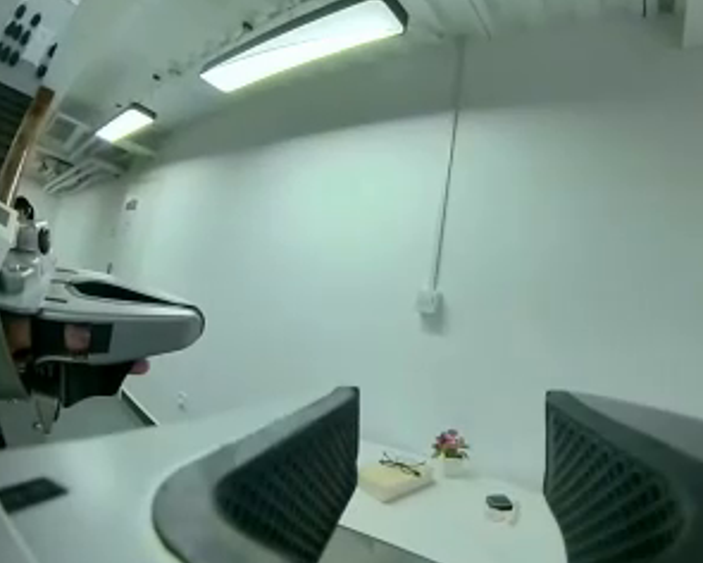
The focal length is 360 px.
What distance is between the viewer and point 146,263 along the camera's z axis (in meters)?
3.251

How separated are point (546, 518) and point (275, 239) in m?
1.821

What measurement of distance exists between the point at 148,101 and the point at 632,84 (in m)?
3.664

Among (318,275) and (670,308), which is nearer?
(670,308)

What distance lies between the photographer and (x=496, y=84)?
134.2 cm

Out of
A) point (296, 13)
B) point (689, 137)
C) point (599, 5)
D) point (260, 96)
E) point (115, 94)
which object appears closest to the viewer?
point (689, 137)

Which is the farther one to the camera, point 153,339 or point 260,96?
point 260,96

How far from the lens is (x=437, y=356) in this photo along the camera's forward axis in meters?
1.386

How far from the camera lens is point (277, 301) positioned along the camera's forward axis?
200.3 centimetres

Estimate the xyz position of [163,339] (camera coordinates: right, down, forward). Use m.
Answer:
(-0.125, 0.040, 0.238)

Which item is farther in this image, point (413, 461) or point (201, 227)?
point (201, 227)

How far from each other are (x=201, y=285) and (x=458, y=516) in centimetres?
217.9

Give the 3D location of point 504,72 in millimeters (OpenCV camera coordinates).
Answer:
(658, -932, 1326)

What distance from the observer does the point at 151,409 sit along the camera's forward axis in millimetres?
2845

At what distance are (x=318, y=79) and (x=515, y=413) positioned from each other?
7.132 feet

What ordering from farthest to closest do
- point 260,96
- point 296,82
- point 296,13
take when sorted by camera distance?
point 260,96
point 296,82
point 296,13

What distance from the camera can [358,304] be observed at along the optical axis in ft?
5.443

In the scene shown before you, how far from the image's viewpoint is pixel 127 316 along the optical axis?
0.216 meters

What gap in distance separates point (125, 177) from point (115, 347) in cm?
502.8

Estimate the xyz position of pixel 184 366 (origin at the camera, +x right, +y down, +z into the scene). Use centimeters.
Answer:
(-117.7, 60.8, 255.1)

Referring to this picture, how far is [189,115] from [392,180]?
252.2cm

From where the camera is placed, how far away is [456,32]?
4.768ft

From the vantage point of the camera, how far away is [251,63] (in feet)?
4.943
